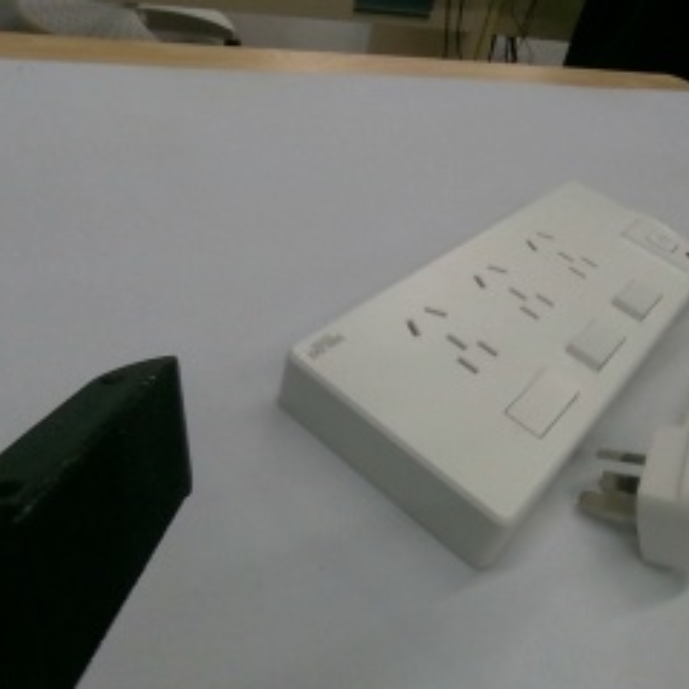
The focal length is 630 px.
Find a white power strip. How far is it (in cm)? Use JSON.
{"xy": [455, 386], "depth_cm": 20.0}
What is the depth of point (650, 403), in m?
0.253
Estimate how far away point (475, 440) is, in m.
0.185
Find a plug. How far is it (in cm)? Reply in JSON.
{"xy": [650, 495], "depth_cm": 17.9}
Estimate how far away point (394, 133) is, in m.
0.387
